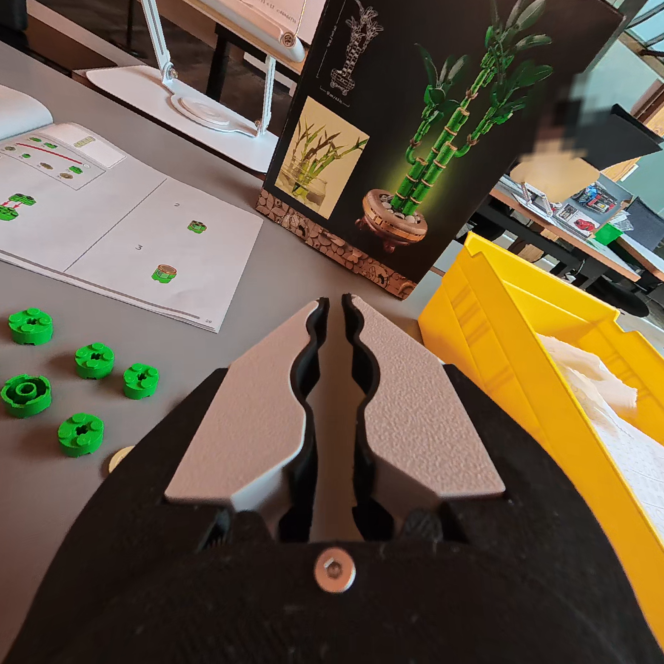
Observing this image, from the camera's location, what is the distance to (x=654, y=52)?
3.039 m

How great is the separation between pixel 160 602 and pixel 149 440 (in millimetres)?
35

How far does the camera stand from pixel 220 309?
0.816 ft

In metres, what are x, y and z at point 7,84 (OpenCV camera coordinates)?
(-0.294, -0.226, 0.318)

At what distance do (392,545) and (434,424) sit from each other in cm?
3.1

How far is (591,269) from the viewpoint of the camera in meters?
1.778

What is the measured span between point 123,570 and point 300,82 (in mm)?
348

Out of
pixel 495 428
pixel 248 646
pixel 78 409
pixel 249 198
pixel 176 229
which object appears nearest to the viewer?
pixel 248 646

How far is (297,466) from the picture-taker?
71mm

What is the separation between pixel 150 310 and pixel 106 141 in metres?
0.202

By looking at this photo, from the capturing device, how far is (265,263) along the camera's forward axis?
0.312m

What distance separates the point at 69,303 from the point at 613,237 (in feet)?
8.290

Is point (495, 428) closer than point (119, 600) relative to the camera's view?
No

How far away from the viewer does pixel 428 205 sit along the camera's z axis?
12.45 inches

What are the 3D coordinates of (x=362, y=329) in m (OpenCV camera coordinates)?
(0.010, -0.001, 0.112)

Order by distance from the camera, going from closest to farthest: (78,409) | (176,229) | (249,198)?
(78,409) → (176,229) → (249,198)

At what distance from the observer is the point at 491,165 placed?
287 mm

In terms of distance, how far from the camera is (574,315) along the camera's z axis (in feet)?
1.204

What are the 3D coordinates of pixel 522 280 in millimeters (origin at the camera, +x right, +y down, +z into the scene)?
(192, -53, 338)

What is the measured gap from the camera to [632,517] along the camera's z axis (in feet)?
0.448

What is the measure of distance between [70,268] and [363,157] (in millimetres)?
243

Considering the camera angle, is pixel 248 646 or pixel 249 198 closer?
pixel 248 646
